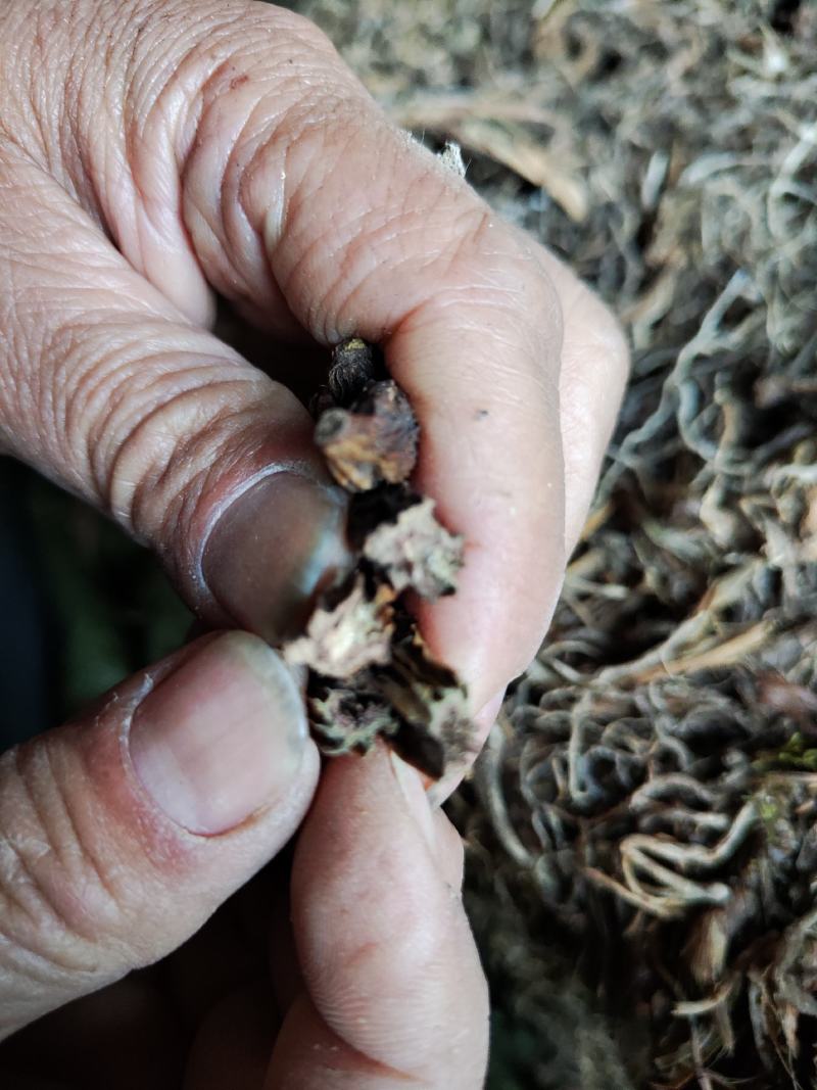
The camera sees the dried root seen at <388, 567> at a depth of 10.8 centimetres.
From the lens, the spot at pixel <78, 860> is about 11.9 centimetres away.
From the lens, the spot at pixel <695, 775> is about 14.9 centimetres away.
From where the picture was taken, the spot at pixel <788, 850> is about 14.1 centimetres away.
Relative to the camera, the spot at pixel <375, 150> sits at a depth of 12.7 centimetres.
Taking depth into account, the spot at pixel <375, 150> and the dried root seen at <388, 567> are 4.1 centimetres apart.
